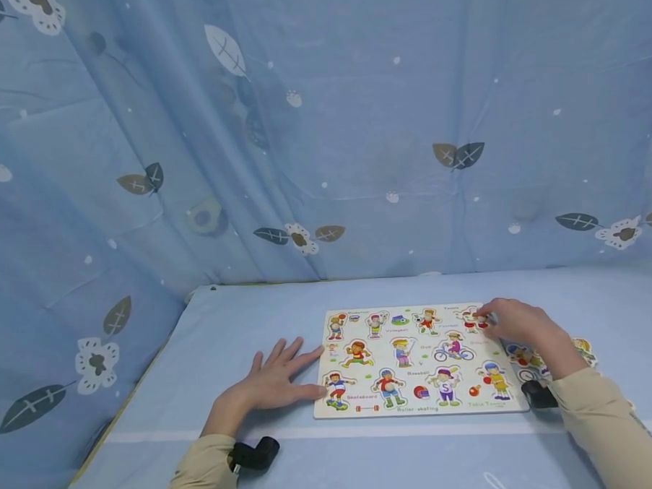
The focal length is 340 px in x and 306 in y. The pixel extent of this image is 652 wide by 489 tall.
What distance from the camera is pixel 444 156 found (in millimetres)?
533

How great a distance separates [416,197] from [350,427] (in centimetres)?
40.9

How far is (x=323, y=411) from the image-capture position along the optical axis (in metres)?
0.492

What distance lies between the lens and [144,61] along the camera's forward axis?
0.525 m

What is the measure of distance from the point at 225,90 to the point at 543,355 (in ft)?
2.001

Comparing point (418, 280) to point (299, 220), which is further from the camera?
point (418, 280)

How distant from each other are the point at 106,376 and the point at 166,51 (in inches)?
20.90

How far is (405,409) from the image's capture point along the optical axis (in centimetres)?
47.5

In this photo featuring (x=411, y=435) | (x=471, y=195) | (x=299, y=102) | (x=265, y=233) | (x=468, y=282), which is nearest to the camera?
(x=411, y=435)

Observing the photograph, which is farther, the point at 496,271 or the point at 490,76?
the point at 496,271

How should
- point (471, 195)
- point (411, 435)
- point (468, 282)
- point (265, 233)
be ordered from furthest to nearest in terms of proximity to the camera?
point (468, 282) → point (265, 233) → point (471, 195) → point (411, 435)

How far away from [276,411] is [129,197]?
1.476 ft

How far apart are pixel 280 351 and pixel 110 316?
10.46 inches

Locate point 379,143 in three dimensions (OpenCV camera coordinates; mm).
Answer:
(85, -176, 527)

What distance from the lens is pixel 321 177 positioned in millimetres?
577

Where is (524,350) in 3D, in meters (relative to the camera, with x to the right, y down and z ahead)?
(0.316, 0.187, 0.521)

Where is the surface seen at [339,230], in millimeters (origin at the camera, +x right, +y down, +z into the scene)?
(27, -31, 661)

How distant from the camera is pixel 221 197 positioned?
65.1cm

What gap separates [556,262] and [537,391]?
36.4cm

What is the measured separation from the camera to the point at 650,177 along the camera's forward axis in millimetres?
523

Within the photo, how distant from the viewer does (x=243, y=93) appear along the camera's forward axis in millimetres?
539

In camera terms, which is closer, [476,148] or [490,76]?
[490,76]

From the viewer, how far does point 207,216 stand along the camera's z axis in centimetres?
70.1
